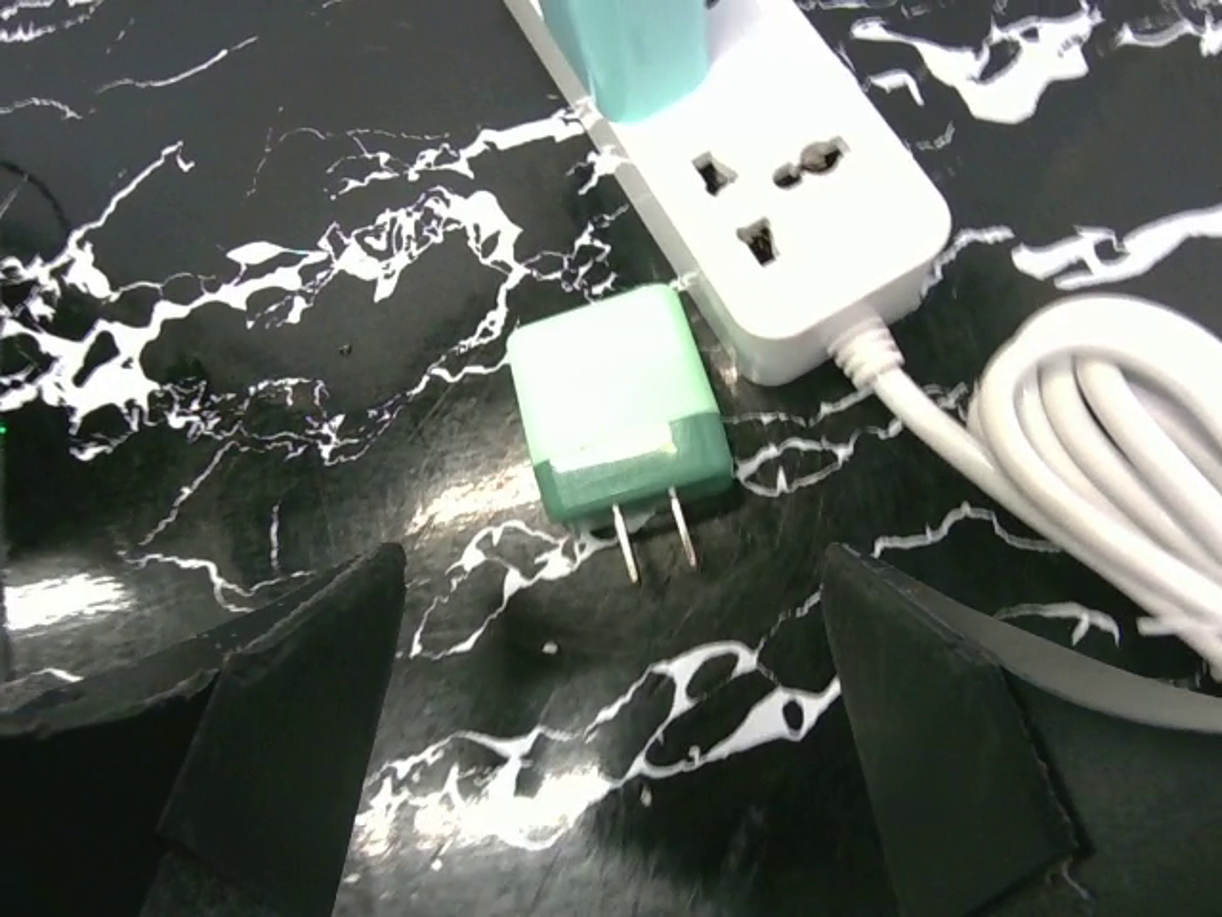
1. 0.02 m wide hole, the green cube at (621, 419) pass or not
No
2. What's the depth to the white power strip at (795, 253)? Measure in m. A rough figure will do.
0.15 m
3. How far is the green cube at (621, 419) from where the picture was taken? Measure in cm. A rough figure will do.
15 cm
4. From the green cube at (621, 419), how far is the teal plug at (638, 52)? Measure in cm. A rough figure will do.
7 cm
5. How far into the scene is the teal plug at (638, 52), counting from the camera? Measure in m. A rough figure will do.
0.15 m
